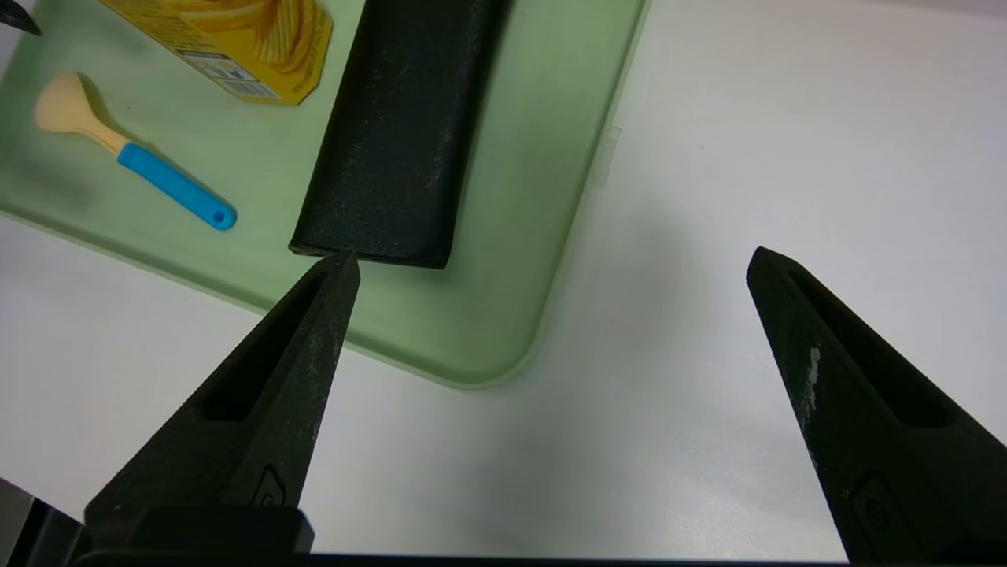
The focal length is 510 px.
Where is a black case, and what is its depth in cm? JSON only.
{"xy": [379, 211], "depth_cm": 22.3}
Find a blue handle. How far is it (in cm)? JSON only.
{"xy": [166, 178], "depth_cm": 28.0}
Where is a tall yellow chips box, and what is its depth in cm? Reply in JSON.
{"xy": [253, 42], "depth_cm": 23.7}
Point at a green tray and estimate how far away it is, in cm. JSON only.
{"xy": [445, 321], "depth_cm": 24.6}
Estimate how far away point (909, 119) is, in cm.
21.7
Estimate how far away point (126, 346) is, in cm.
28.6
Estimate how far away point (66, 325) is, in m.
0.297
